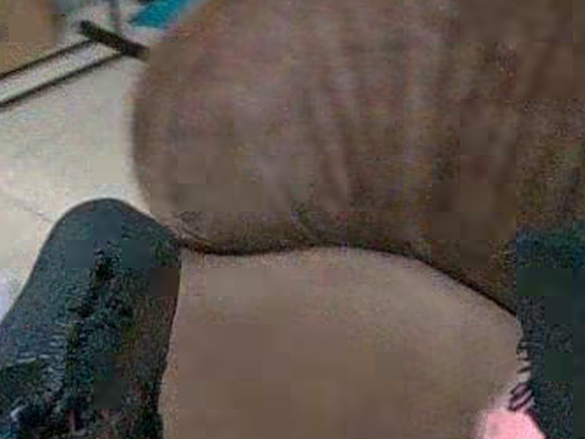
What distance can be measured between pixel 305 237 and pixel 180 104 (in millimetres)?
193

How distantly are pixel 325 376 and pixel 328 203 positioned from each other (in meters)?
0.195

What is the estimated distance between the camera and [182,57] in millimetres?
683

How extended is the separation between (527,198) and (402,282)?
0.156 metres

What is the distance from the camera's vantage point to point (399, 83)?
678 millimetres

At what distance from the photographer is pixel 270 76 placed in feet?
2.228

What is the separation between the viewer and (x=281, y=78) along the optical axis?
0.680m

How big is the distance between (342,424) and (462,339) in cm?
15.9

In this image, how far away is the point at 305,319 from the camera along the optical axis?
2.201 feet

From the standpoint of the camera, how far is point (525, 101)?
2.046ft

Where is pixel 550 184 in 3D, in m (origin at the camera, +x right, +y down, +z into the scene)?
(0.225, -0.031, 0.620)

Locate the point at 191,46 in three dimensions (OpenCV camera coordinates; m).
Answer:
(-0.097, -0.167, 0.681)

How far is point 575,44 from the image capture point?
1.949ft

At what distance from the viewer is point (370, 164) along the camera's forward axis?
0.713 metres

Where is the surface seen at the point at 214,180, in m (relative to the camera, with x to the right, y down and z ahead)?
(-0.077, -0.039, 0.708)

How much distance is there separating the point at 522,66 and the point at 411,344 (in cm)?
26.7

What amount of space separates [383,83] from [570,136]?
0.584ft

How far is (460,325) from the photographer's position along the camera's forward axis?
0.684 m
